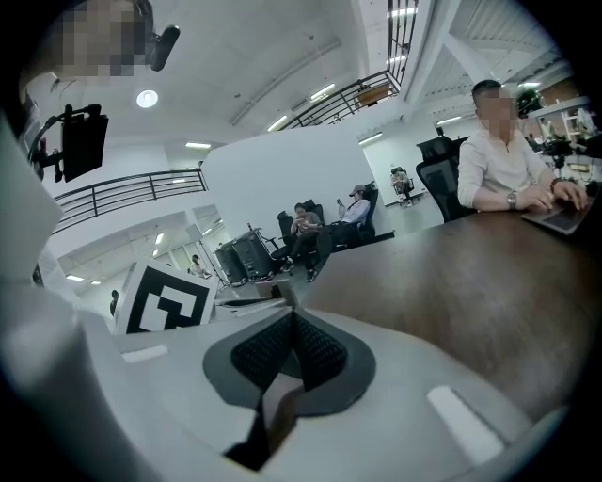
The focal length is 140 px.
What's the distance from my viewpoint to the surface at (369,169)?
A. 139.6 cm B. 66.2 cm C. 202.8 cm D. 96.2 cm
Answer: C
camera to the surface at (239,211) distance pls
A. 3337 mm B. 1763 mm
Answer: A
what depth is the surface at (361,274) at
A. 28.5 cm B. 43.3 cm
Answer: B
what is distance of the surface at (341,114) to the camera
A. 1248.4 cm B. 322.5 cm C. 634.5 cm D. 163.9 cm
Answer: B
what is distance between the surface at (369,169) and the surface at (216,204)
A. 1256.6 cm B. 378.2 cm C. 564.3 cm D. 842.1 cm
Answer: B
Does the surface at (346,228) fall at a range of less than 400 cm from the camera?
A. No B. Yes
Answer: B
